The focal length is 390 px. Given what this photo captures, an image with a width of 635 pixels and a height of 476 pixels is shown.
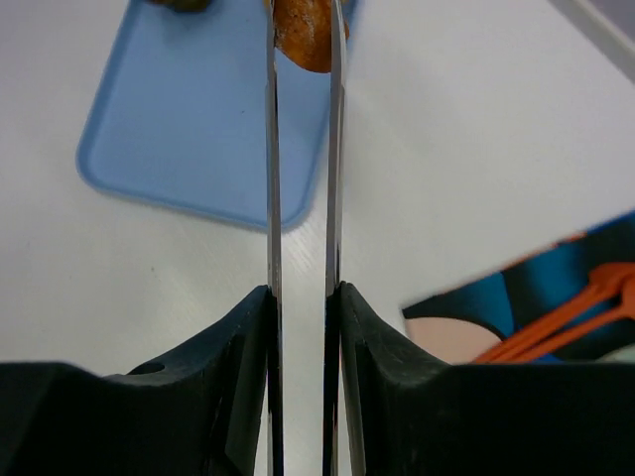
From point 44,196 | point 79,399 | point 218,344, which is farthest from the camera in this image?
point 44,196

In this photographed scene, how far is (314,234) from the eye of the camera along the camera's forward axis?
1.126 feet

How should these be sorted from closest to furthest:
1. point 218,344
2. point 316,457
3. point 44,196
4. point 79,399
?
point 79,399, point 218,344, point 316,457, point 44,196

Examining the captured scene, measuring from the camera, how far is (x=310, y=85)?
1.187 feet

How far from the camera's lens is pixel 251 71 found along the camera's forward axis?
366mm

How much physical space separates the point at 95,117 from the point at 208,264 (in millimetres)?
178

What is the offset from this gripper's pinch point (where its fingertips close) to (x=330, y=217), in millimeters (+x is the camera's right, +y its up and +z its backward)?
(15, 39, -194)

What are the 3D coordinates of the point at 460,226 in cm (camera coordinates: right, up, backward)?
(12.3, 1.2, -34.2)

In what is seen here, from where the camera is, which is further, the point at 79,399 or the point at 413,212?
the point at 413,212

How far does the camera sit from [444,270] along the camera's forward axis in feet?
1.10

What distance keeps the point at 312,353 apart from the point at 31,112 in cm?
34.3

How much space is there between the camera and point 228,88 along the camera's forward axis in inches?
14.32

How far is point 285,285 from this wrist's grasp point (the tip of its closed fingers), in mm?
190

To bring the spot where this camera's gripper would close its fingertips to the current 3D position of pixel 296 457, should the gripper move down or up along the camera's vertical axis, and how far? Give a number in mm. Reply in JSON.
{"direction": "down", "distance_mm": 156}

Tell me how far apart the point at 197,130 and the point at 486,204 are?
0.27 metres

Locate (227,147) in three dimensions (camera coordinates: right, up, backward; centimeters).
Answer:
(-8.3, 8.5, -35.5)

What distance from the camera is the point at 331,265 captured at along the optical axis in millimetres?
334

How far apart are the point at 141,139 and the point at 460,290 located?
1.033 feet

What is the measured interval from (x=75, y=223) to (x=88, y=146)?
2.86 inches

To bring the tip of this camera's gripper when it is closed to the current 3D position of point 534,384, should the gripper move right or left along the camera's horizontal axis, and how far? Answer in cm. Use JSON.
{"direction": "right", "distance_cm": 2.3}

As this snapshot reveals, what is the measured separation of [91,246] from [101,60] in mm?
180

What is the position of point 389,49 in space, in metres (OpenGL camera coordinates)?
(0.066, 0.181, -0.369)

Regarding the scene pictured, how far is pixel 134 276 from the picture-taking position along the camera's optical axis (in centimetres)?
34.0

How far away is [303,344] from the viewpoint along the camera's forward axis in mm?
328

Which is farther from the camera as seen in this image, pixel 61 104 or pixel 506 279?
pixel 61 104

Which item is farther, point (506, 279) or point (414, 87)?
point (414, 87)

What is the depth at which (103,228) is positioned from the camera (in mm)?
347
